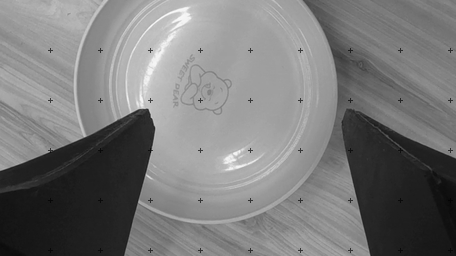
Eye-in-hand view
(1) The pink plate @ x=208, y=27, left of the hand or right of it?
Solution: left
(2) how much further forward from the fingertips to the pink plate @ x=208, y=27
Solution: 0.117 m
